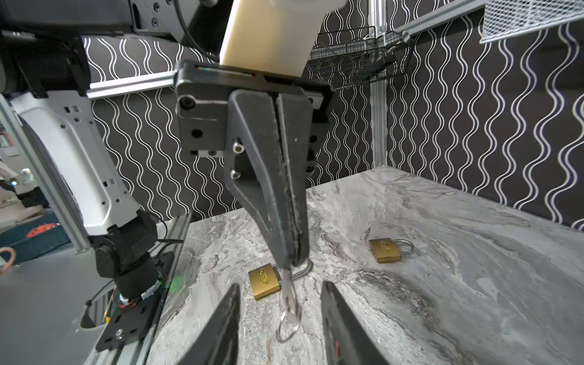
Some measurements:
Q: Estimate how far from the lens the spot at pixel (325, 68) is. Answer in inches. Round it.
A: 27 in
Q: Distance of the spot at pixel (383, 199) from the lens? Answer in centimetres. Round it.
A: 54 cm
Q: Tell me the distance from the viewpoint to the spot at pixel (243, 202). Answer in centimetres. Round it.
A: 13 cm
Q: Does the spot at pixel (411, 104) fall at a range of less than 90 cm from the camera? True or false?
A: true
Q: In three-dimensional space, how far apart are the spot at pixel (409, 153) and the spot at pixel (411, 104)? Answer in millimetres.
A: 151 mm
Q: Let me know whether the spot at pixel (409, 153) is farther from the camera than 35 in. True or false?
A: false
